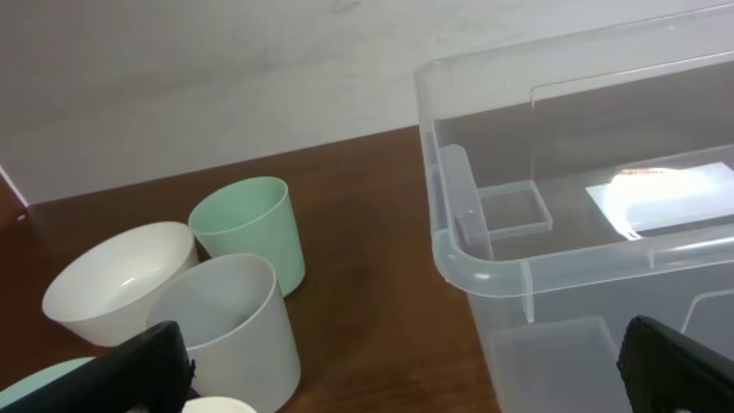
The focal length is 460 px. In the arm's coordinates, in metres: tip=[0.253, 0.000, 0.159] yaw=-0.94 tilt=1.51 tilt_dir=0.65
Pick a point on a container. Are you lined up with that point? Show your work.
Container: pixel (639, 144)
Going straight down, the gripper lands: below the picture
Error right in the picture ≈ 0.189 m
Error up in the picture ≈ 0.318 m
Picture right, in the arm's axes = (cos(yaw), sin(yaw)) = (cos(-0.94), sin(-0.94)) = (0.590, -0.808)
Picture up, in the arm's axes = (-sin(yaw), cos(yaw)) = (0.808, 0.590)
Move = error right * picture right + error up * picture up = 0.189 * (0.590, -0.808) + 0.318 * (0.808, 0.590) = (0.368, 0.035) m
Goal = tip + move = (0.253, 0.000) + (0.368, 0.035) = (0.621, 0.035) m
Distance to move = sqrt(0.368^2 + 0.035^2) = 0.370 m
Lined up (within 0.02 m)? 0.370 >= 0.02, so no
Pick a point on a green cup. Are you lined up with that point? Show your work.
Green cup: pixel (227, 216)
Going straight down, the gripper lands: below the picture
Error right in the picture ≈ -0.172 m
Error up in the picture ≈ 0.242 m
Picture right, in the arm's axes = (cos(yaw), sin(yaw)) = (cos(-0.94), sin(-0.94)) = (0.590, -0.808)
Picture up, in the arm's axes = (-sin(yaw), cos(yaw)) = (0.808, 0.590)
Move = error right * picture right + error up * picture up = -0.172 * (0.590, -0.808) + 0.242 * (0.808, 0.590) = (0.094, 0.282) m
Goal = tip + move = (0.253, 0.000) + (0.094, 0.282) = (0.347, 0.282) m
Distance to move = sqrt(0.094^2 + 0.282^2) = 0.297 m
Lined up (within 0.02 m)? 0.297 >= 0.02, so no
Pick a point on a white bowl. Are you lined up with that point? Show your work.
White bowl: pixel (102, 293)
Going straight down, the gripper lands: below the picture
Error right in the picture ≈ -0.306 m
Error up in the picture ≈ 0.229 m
Picture right, in the arm's axes = (cos(yaw), sin(yaw)) = (cos(-0.94), sin(-0.94)) = (0.590, -0.808)
Picture up, in the arm's axes = (-sin(yaw), cos(yaw)) = (0.808, 0.590)
Move = error right * picture right + error up * picture up = -0.306 * (0.590, -0.808) + 0.229 * (0.808, 0.590) = (0.004, 0.382) m
Goal = tip + move = (0.253, 0.000) + (0.004, 0.382) = (0.257, 0.382) m
Distance to move = sqrt(0.004^2 + 0.382^2) = 0.382 m
Lined up (within 0.02 m)? 0.382 >= 0.02, so no
